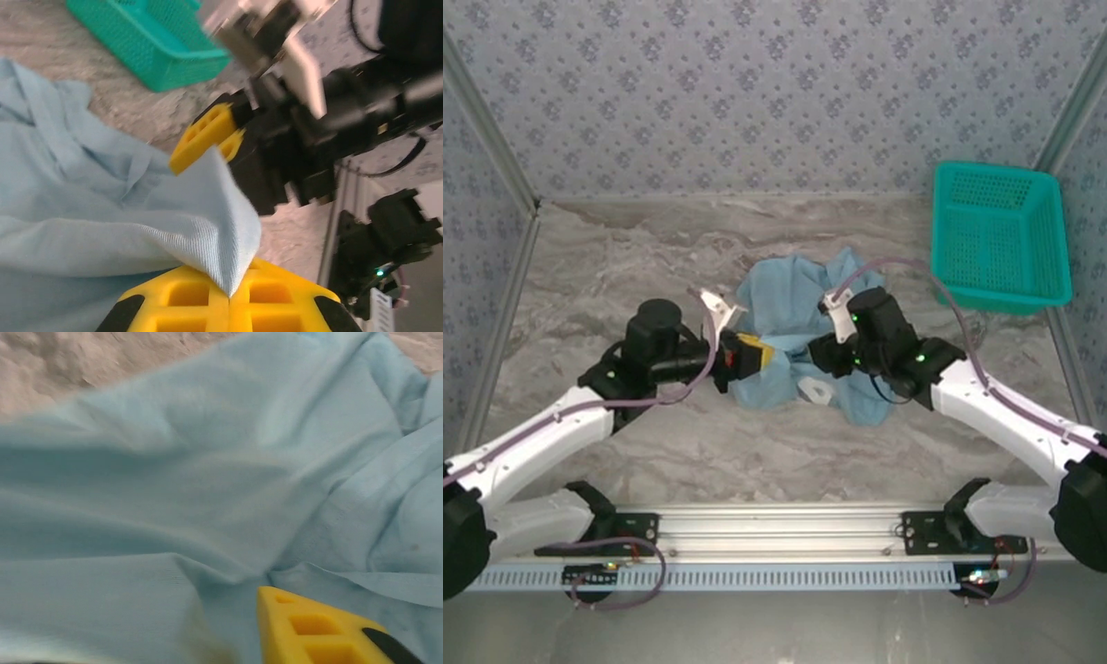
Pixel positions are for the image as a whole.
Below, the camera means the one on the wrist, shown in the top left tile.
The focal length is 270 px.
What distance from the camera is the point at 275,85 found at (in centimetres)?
17.8

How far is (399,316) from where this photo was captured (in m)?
0.427

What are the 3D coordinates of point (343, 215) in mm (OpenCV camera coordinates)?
(227, 93, 520)

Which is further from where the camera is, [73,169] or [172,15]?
[172,15]

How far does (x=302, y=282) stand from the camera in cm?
6.9

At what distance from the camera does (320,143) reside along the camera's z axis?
0.139 m

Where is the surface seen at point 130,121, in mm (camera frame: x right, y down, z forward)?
(-150, -71, 428)

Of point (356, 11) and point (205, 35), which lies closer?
point (356, 11)

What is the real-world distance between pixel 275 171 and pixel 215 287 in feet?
0.348

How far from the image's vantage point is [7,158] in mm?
280

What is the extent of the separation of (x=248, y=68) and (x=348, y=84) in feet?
0.233

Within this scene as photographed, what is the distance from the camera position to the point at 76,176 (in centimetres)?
29.3

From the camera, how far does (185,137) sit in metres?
0.206

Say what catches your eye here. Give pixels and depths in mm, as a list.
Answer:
- t-shirt [83,208]: 275 mm

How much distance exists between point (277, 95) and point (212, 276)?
0.420 feet

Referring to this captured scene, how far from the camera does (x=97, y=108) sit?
0.414 meters

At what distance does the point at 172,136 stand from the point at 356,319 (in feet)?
1.271

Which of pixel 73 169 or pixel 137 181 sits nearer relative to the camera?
pixel 73 169
